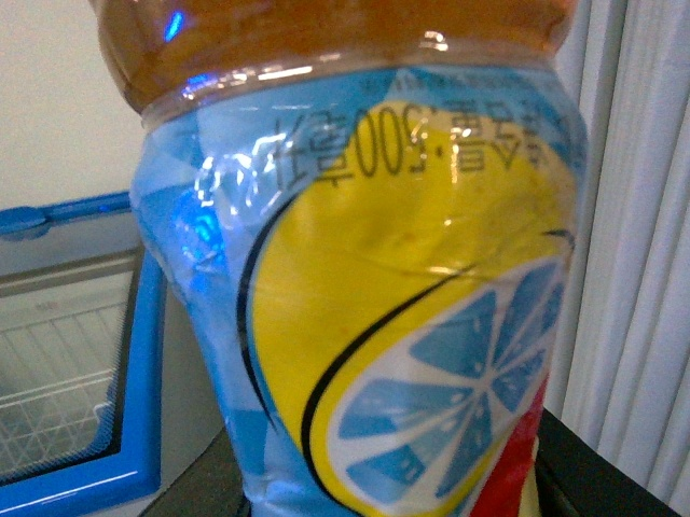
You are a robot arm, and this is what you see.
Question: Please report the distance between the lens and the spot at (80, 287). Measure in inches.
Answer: 24.6 inches.

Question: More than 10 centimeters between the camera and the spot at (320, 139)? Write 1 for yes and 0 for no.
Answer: 0

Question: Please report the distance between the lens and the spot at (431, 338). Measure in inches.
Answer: 2.6 inches.

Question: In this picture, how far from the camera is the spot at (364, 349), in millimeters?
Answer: 65 millimeters.

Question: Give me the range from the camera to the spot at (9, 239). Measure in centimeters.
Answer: 72.6 centimeters.

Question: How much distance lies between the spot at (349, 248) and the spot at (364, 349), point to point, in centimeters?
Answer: 1.5 centimeters.

